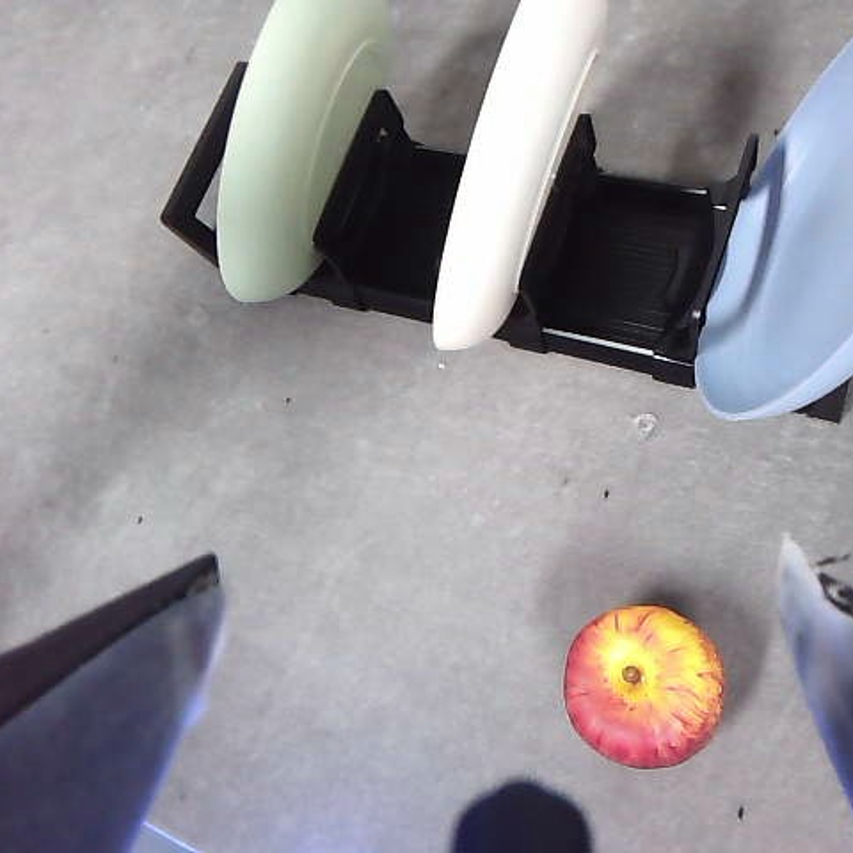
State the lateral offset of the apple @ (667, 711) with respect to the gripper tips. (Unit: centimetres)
1.6 centimetres right to line up with the apple @ (667, 711).
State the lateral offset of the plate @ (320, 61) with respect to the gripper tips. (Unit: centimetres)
8.9 centimetres left to line up with the plate @ (320, 61).
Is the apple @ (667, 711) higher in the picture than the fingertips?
No.
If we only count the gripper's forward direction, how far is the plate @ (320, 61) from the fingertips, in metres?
0.302 metres from the fingertips.
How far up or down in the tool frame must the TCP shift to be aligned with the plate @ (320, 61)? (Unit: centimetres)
The TCP, moving up or down in the gripper frame to center on the plate @ (320, 61), needs to go 9.5 centimetres up.
